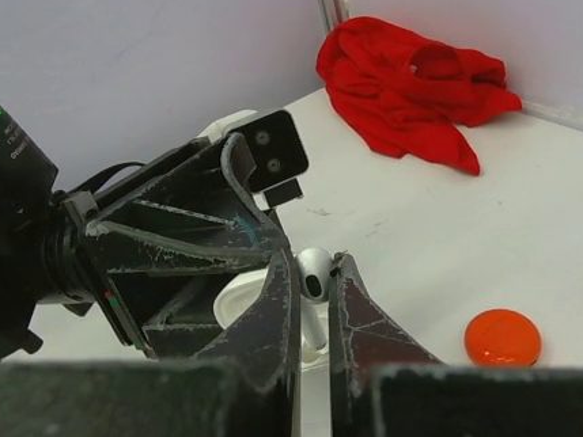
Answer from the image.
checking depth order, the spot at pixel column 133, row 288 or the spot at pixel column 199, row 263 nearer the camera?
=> the spot at pixel column 199, row 263
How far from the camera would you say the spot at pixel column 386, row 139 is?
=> 0.603 metres
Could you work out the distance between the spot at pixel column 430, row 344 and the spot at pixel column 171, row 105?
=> 0.517 metres
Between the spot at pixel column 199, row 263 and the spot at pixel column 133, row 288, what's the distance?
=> 0.044 metres
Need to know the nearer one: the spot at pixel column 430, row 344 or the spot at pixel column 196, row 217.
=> the spot at pixel column 196, row 217
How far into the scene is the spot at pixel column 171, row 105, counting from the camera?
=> 0.743 metres
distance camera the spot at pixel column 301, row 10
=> 0.777 metres
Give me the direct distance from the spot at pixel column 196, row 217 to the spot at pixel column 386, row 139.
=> 0.431 metres
